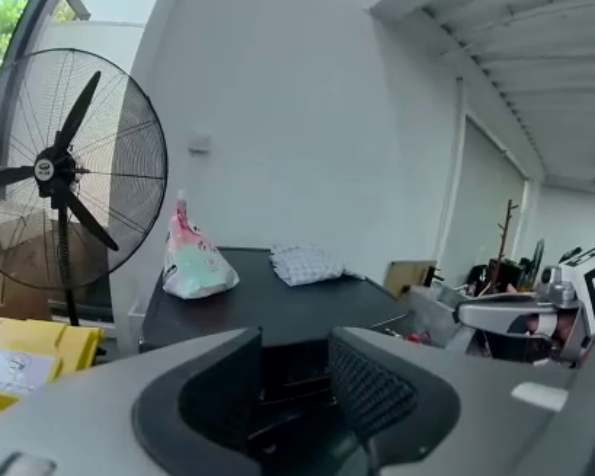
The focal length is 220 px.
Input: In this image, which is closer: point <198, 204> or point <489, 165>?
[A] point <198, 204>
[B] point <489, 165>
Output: [A] point <198, 204>
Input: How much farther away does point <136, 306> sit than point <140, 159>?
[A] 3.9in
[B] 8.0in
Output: [B] 8.0in
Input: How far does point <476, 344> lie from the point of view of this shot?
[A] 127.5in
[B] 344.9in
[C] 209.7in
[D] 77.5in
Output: [D] 77.5in
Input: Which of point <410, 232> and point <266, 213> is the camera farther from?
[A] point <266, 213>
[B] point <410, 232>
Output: [B] point <410, 232>
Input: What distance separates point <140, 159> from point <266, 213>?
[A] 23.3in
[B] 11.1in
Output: [A] 23.3in
